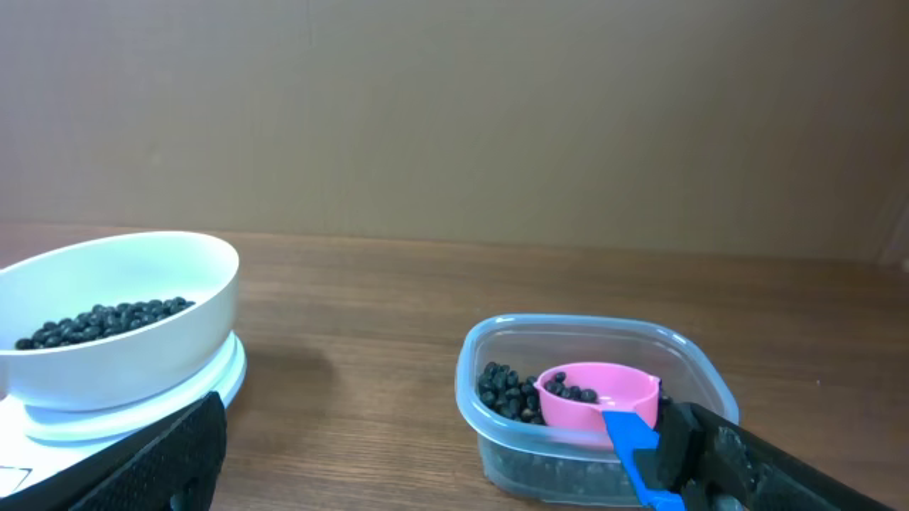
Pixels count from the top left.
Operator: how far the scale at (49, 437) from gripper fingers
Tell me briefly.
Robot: The scale at (49, 437) lies roughly 31.8 cm from the fingertips.
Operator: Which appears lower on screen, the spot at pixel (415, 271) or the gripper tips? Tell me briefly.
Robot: In the photo, the gripper tips appear lower than the spot at pixel (415, 271).
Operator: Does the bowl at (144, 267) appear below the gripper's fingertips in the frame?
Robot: No.
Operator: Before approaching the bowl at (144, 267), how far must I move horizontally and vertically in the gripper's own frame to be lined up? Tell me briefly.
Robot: It's 26.1 cm to the left and 9.9 cm down.
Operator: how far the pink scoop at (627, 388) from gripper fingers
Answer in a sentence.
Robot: The pink scoop at (627, 388) lies roughly 25.4 cm from the fingertips.
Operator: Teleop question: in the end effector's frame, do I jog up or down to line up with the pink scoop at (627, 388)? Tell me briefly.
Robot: Shift down.
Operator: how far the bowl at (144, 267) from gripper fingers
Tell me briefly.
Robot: The bowl at (144, 267) lies roughly 39.1 cm from the fingertips.
